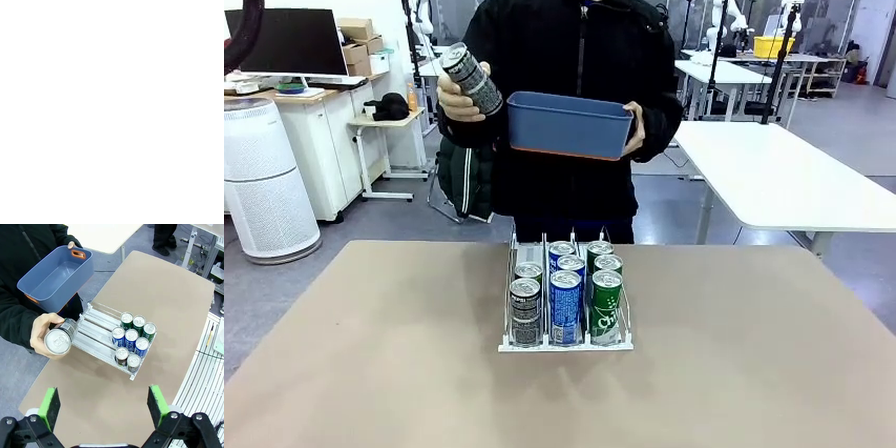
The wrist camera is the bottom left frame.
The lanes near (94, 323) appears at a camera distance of 0.835 m.
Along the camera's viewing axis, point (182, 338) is 0.772 m out.
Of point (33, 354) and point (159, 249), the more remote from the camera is point (159, 249).
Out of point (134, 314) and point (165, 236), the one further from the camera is point (165, 236).
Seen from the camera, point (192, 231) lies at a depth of 1.342 m.
